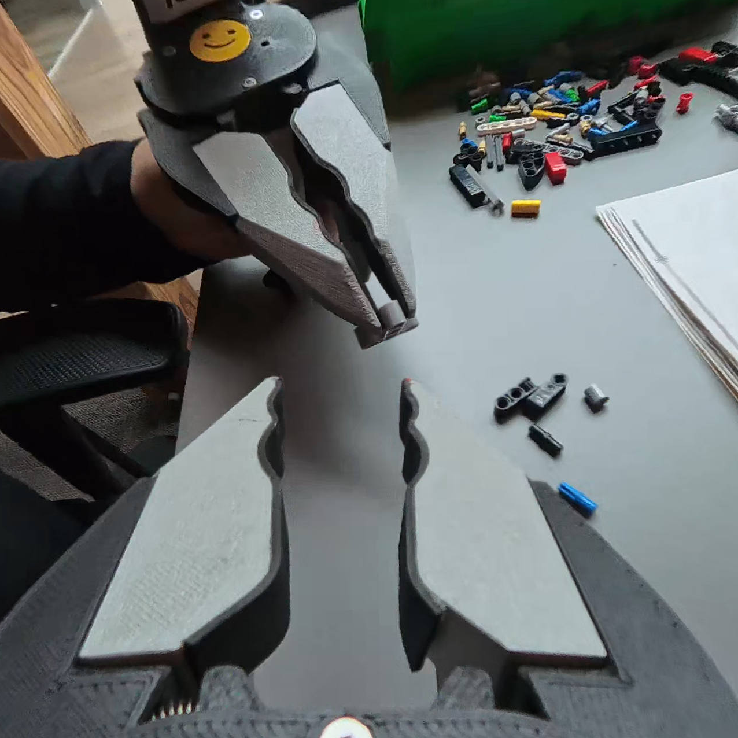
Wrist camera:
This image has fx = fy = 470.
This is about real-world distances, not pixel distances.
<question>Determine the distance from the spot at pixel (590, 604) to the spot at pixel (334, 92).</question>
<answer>The distance is about 19.9 cm.</answer>
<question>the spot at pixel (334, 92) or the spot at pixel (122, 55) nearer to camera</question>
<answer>The spot at pixel (334, 92), I think.</answer>
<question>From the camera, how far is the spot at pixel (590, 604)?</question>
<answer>About 6.8 cm.</answer>
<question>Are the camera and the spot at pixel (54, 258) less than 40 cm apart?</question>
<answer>yep</answer>
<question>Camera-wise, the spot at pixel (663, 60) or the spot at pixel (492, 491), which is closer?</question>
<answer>The spot at pixel (492, 491) is nearer.</answer>
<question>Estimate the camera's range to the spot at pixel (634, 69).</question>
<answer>36.7 cm.</answer>
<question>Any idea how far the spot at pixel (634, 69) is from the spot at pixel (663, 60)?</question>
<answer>They're about 2.5 cm apart.</answer>
